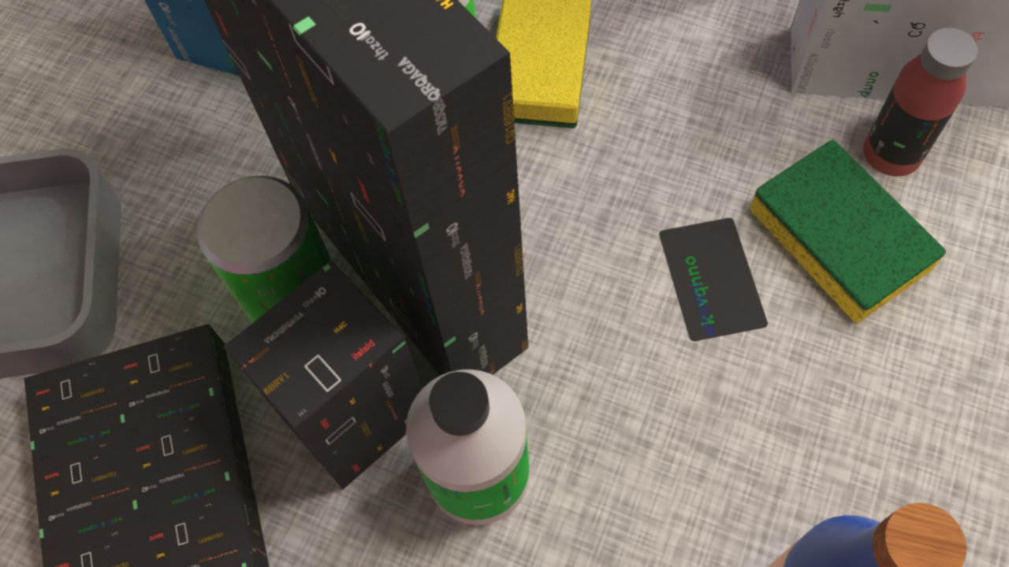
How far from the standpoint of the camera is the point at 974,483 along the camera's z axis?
0.614 meters

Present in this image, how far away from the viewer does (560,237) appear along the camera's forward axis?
27.57 inches

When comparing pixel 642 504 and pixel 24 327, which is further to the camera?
pixel 24 327

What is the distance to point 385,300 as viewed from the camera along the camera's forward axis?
25.73 inches

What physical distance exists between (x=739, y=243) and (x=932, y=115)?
0.148m

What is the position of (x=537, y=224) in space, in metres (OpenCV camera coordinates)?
(0.023, -0.042, 0.705)

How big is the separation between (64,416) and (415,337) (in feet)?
0.739

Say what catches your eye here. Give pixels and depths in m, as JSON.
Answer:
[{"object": "box", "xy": [399, 157], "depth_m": 0.387}]

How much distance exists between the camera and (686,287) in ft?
2.226

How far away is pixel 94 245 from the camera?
66.9 centimetres

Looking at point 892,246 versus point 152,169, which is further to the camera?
point 152,169

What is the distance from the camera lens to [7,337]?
2.241 ft

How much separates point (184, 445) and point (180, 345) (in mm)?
68

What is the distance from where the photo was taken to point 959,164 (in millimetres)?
711

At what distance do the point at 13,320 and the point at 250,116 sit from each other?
0.224m

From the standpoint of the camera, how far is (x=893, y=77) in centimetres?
71.3

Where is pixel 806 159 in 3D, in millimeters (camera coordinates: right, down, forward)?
(210, -86, 687)

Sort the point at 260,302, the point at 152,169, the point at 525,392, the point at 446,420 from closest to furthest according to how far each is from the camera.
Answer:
the point at 446,420
the point at 260,302
the point at 525,392
the point at 152,169
